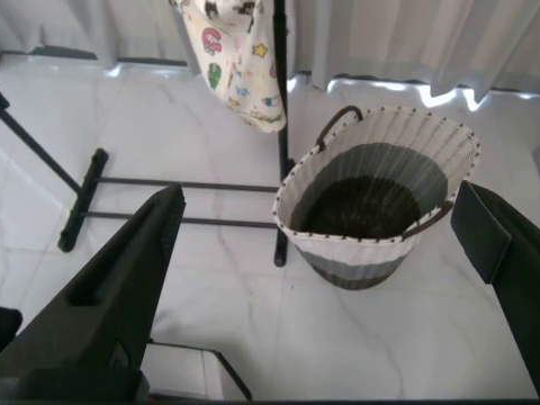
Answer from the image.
Quick one: depth of pixel [417, 51] (m)? Answer: 1.377 m.
distance camera pixel [223, 298]
Give it in m. Answer: 1.138 m.
dist pixel [317, 100] to pixel [269, 278] (m)? Answer: 0.770 m.
Estimate depth: pixel [317, 100]. Give it in m. Answer: 1.503 m.
What's the camera depth reading for pixel [263, 266] (m)? Answer: 1.179 m.
Depth-wise, which is further back, pixel [38, 249] or pixel [389, 155]? Answer: Pixel [38, 249].
So how far away from us is pixel [269, 278] in this picture (m)? Answer: 1.158 m.
Next, the distance between pixel [263, 266] and pixel [38, 249]. Give it in m. Answer: 0.748 m.
